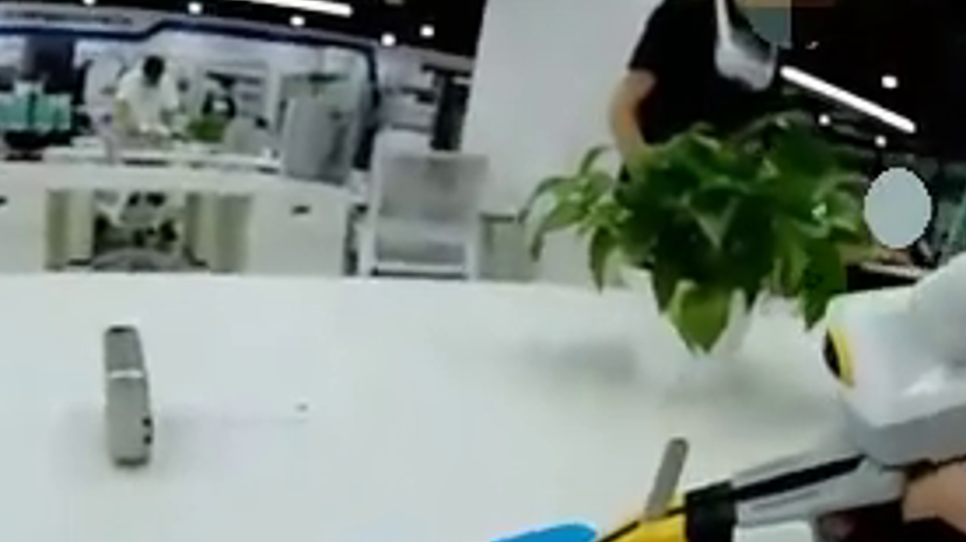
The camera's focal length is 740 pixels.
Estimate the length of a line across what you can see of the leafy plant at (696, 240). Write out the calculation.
Real size ≈ 31.7 cm
Endpoints: (590, 260), (859, 212)
Size in the image = √((859 − 590)² + (260 − 212)²) = 273 px
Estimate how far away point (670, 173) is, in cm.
78.5
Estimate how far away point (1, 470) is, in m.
0.372
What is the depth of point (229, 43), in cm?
452.8
